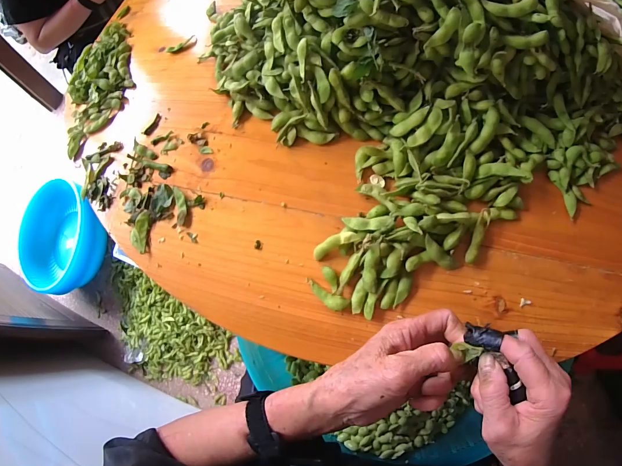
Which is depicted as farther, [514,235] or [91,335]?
[91,335]

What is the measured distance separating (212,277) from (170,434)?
16.3 centimetres

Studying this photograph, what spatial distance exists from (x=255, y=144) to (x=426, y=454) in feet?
1.33

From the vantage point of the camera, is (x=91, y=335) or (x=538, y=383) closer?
(x=538, y=383)

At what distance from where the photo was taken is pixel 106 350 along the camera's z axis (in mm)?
1104

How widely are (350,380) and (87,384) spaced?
1.27 m

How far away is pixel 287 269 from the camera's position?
0.34 meters

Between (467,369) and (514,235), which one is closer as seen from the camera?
(467,369)

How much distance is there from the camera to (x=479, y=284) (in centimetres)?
30.5

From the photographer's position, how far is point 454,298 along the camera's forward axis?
30.7 centimetres

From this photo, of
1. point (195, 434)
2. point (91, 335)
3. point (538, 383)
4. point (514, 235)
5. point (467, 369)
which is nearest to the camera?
point (538, 383)

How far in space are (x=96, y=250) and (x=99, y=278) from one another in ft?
0.44

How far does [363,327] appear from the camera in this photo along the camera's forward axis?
1.032 feet

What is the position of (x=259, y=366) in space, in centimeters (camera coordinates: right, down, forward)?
(-6.1, 14.8, 37.9)

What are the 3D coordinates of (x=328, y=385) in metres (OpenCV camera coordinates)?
(0.010, 0.113, 0.250)

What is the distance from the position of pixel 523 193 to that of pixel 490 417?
220mm

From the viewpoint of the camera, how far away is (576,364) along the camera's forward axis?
85.6cm

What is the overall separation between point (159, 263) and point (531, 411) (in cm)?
36.5

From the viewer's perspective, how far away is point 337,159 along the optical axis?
35.4cm

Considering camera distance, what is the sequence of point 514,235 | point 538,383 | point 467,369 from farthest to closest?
point 514,235, point 467,369, point 538,383

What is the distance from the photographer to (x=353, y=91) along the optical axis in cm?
32.1

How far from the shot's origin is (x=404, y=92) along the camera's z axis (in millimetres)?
325

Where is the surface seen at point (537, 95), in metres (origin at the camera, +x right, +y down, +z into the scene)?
(0.233, -0.147, 0.301)
